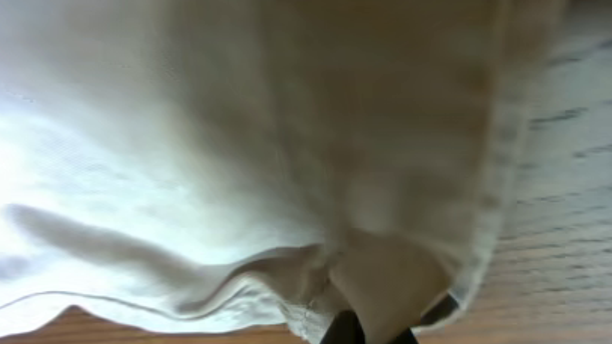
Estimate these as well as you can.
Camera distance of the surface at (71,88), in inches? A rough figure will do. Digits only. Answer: 3
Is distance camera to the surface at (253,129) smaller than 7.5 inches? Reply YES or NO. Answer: YES.
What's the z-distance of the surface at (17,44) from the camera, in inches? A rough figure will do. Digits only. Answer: 3
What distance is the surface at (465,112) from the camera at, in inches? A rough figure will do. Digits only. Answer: 3
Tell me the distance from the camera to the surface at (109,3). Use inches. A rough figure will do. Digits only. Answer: 3
